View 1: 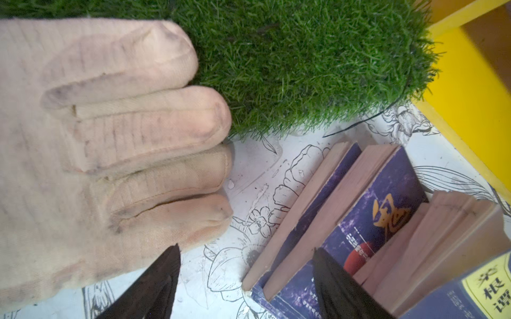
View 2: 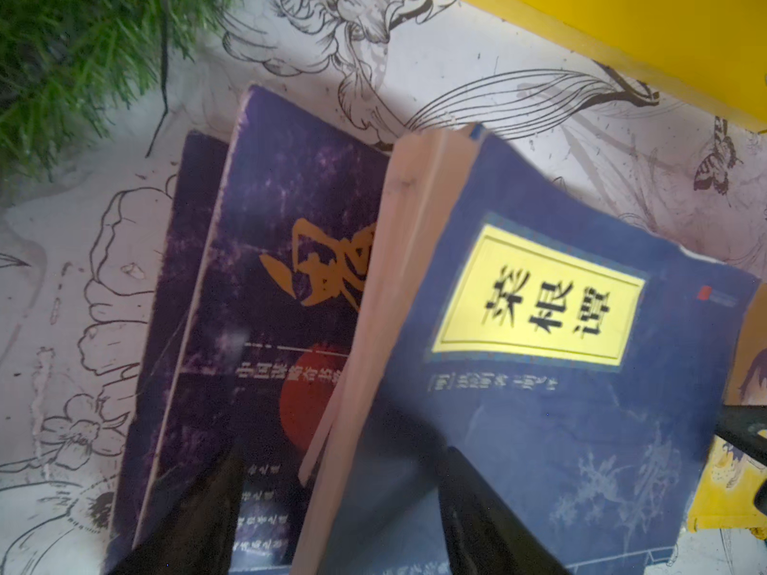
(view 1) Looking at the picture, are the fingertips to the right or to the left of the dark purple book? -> left
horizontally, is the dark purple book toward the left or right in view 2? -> left
